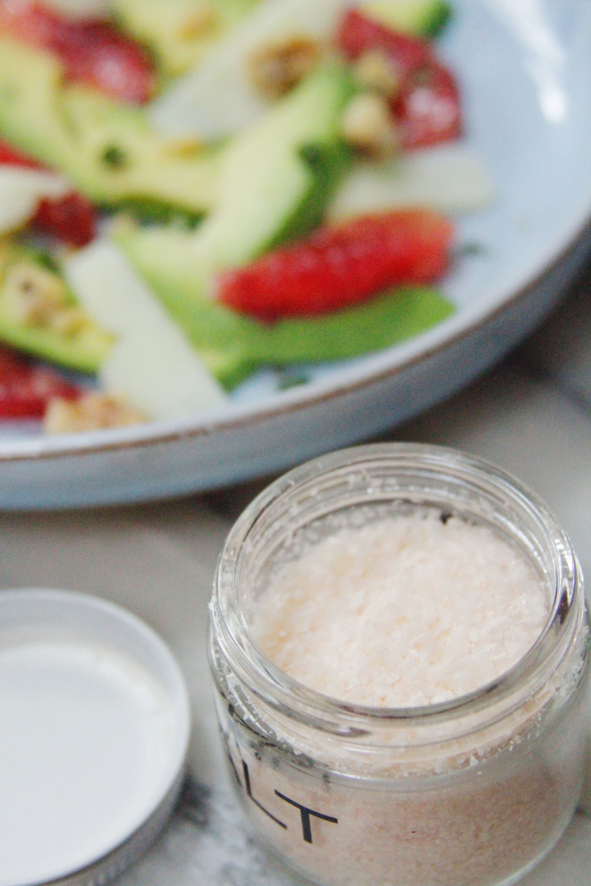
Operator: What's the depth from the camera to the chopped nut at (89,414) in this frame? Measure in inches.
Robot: 12.6 inches
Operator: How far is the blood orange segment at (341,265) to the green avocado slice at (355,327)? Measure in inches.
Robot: 0.6 inches
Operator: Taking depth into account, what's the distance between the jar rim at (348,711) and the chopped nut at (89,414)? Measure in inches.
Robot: 4.6 inches
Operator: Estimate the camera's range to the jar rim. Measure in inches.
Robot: 9.0 inches
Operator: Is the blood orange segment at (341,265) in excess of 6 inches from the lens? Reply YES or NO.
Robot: YES
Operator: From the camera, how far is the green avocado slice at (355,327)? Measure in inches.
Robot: 13.1 inches
